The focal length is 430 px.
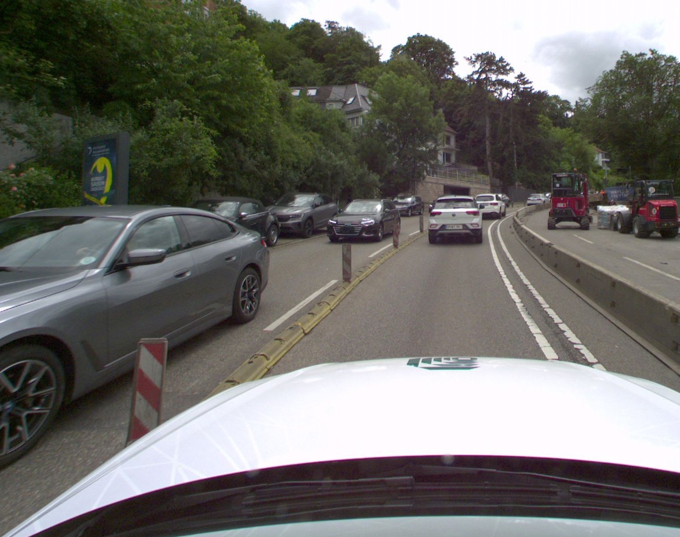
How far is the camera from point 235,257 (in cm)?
551

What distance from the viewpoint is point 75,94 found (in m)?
14.4

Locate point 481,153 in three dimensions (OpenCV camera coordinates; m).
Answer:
(23.40, -18.51, 66.92)

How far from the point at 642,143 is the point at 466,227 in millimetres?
28896

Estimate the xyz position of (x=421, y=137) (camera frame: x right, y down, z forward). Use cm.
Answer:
(746, -1179, 3789)

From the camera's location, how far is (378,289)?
7447 millimetres

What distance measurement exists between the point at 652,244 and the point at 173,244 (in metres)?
12.7

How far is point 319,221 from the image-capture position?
1723 cm

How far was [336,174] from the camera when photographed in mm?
24538

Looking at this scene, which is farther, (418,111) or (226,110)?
(418,111)

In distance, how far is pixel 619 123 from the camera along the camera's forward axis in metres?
31.9

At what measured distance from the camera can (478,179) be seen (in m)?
51.7

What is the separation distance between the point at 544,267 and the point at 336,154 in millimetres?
21319

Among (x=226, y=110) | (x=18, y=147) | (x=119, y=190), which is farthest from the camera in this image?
(x=226, y=110)

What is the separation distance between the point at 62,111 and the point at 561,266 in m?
15.3

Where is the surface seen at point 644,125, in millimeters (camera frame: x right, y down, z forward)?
(26855, -12142, 32111)

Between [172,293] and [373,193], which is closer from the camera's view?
[172,293]

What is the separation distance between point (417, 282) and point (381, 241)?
759 centimetres

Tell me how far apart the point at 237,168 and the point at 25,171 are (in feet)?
22.1

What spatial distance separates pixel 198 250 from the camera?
5.05 meters

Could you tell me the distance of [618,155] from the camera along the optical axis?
38.7 meters

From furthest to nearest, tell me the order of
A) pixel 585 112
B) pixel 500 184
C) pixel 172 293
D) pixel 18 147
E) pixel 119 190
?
1. pixel 500 184
2. pixel 585 112
3. pixel 18 147
4. pixel 119 190
5. pixel 172 293

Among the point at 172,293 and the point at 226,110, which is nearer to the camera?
the point at 172,293
